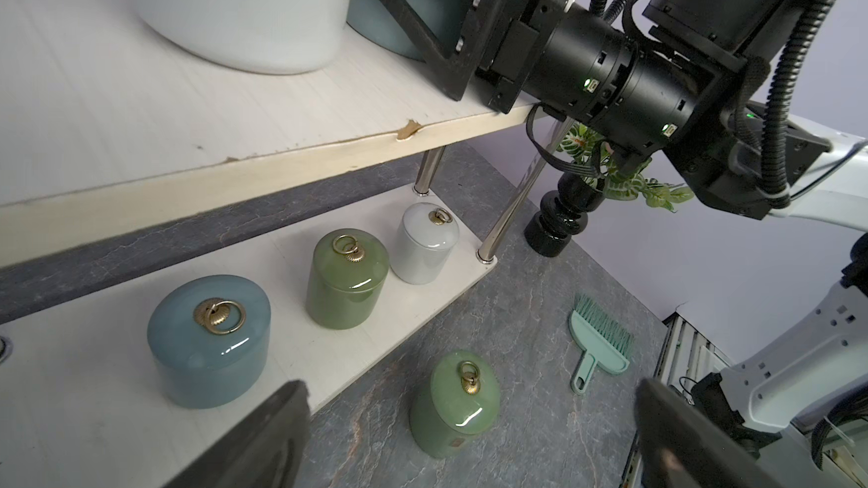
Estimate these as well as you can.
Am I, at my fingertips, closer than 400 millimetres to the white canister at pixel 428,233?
Yes
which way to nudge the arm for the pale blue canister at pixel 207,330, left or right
Left
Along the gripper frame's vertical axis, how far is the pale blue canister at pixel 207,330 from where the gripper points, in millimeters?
92 millimetres down
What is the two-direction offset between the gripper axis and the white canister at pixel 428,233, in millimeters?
42 millimetres left, 115 millimetres down
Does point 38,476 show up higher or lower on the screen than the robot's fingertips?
Lower
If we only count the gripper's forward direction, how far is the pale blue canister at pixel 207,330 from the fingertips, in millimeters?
Approximately 114 millimetres
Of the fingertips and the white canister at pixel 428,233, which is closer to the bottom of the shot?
The fingertips
